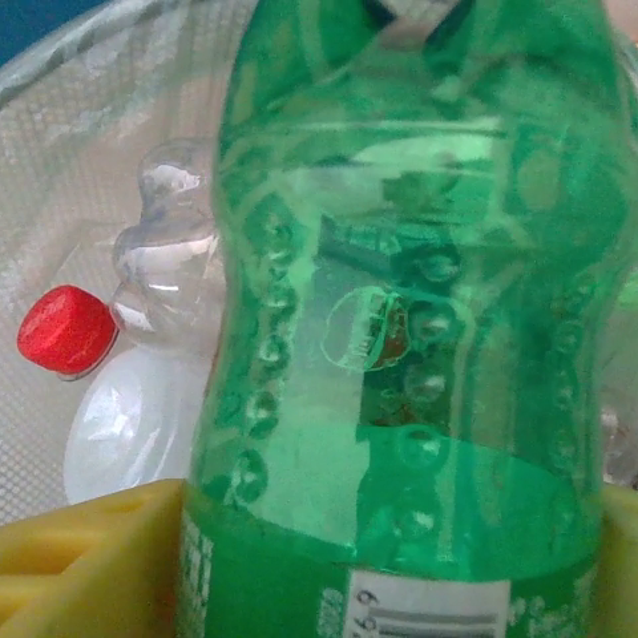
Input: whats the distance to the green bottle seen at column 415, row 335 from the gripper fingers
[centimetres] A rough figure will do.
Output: approx 4 centimetres
